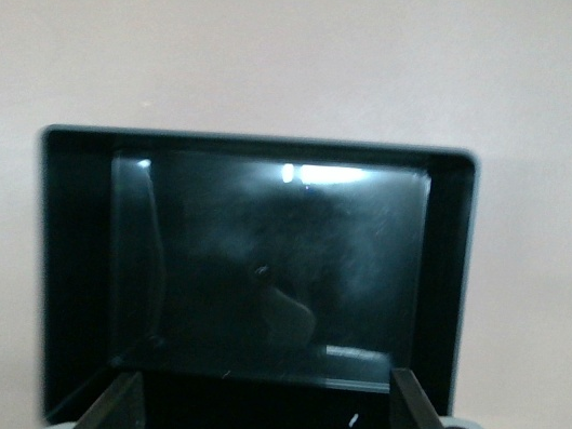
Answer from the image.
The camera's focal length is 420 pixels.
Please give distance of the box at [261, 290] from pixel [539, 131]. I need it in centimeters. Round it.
30 centimeters
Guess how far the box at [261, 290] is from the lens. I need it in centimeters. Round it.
41 centimeters
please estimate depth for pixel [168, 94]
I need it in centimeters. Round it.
40 centimeters
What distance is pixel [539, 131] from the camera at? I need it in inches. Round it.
15 inches
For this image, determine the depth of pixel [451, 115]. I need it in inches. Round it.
15 inches
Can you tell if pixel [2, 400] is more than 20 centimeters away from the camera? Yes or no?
Yes
